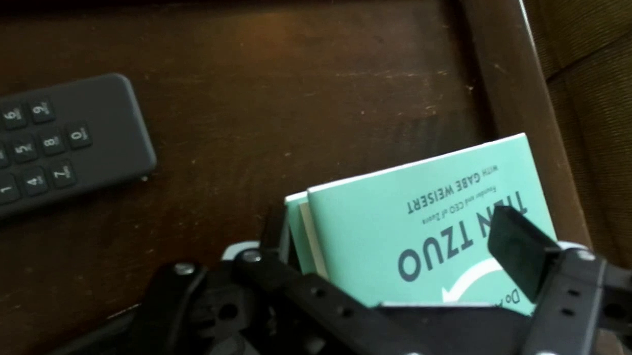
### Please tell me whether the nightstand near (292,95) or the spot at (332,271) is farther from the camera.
The nightstand near (292,95).

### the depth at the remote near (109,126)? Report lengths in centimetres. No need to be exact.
Approximately 15 centimetres.

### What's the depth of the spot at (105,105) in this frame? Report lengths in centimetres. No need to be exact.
Approximately 15 centimetres.

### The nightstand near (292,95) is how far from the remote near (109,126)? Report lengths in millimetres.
Approximately 95 millimetres.

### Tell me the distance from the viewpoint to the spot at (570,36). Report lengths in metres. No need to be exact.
Approximately 0.42 metres.

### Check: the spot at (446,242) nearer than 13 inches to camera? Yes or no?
Yes.

